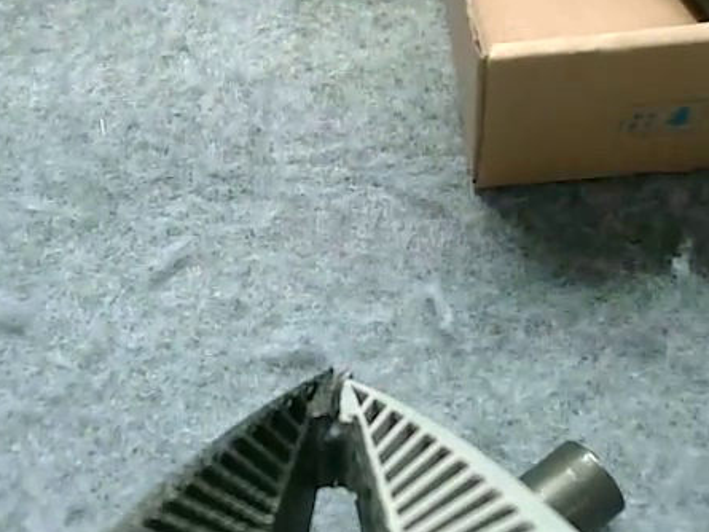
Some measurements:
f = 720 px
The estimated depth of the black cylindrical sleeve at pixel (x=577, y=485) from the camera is 6 in.
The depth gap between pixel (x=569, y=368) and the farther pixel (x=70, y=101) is 2 in.
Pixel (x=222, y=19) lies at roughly 9 in from the camera.
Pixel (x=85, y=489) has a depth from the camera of 7 in.
